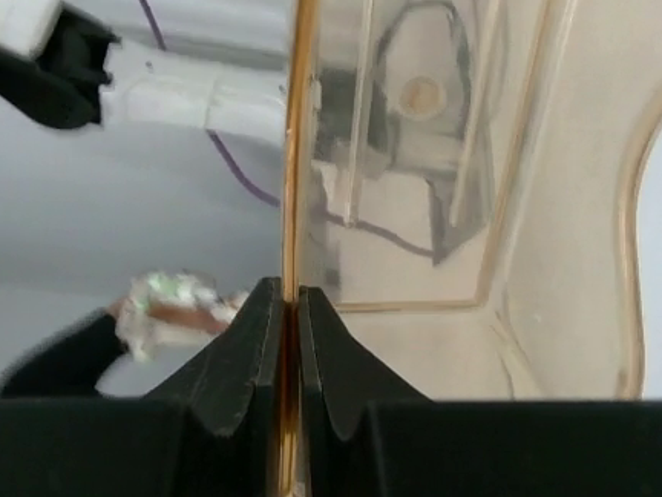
(1) Pixel (331,411) and pixel (34,321): which is further from the camera?
Solution: Pixel (34,321).
(2) Out of pixel (218,48) and pixel (2,292), which is closer in?
Solution: Pixel (218,48).
(3) Report the depth value at pixel (117,80). Use m.
Solution: 0.506 m.
